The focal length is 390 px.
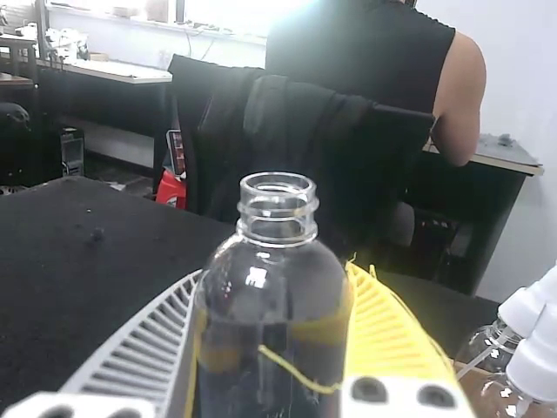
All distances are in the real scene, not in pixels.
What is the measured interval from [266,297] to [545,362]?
0.447 ft

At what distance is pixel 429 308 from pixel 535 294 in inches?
9.50

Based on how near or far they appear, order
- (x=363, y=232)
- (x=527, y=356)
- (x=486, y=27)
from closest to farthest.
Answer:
(x=527, y=356) < (x=363, y=232) < (x=486, y=27)

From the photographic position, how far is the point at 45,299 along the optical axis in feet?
1.097

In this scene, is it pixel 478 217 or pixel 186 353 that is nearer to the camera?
pixel 186 353

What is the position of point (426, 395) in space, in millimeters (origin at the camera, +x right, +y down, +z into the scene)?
(31, 37, 76)

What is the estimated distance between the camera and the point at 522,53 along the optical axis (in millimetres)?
1366

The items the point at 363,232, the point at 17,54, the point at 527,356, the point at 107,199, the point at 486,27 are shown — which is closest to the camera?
the point at 527,356

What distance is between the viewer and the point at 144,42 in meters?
2.383

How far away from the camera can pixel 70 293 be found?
13.60 inches

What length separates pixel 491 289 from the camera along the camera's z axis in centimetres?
155.7

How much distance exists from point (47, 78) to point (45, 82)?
0.94 inches

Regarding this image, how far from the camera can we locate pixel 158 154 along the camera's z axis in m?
2.360

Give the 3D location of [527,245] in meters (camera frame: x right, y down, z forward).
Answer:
(0.964, 0.152, 1.465)

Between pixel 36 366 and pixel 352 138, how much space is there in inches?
21.07

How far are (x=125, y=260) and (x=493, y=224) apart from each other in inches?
55.42

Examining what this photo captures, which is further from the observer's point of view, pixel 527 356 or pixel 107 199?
pixel 107 199

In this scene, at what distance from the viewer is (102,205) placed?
0.505 meters

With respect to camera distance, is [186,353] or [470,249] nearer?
[186,353]

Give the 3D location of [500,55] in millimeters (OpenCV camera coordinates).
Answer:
(827, -526, 1400)

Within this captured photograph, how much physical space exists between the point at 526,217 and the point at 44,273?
1.573 meters

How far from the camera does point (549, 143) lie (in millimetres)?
1394

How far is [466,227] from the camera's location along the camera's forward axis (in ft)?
4.771
